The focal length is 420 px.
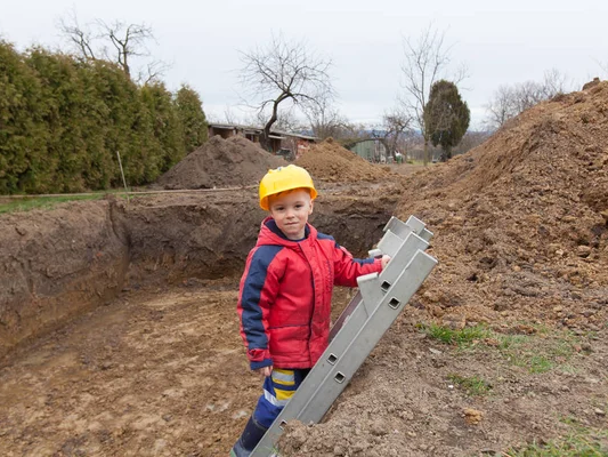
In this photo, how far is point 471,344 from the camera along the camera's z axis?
2.34 m

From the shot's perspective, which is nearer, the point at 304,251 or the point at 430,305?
the point at 304,251

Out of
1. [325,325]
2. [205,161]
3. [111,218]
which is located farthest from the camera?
[205,161]

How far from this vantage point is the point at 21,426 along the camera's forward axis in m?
4.01

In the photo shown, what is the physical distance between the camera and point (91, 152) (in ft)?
34.2

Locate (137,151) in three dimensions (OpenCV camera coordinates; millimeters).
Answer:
(-4908, -2267, 12159)

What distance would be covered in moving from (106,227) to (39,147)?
2630 mm

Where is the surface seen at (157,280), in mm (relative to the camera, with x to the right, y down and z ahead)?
(-2967, 1053, 8393)

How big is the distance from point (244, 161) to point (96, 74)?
5016 mm

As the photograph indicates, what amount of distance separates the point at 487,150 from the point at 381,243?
4898 mm

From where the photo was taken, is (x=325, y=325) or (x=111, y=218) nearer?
(x=325, y=325)

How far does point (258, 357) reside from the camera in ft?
7.11

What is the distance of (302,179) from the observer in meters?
2.17

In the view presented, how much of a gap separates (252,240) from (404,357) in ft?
22.4

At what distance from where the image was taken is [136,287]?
8118mm

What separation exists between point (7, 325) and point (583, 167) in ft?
23.7

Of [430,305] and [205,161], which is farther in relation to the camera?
[205,161]

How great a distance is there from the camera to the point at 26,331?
5859 mm

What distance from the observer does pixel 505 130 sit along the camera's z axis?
693 cm

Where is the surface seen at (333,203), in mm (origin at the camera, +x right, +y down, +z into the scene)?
(636, -531, 9062)

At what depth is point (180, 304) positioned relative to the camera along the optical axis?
7.38 metres

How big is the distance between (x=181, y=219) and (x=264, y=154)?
670cm

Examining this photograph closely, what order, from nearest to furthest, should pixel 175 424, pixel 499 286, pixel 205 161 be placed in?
pixel 499 286, pixel 175 424, pixel 205 161
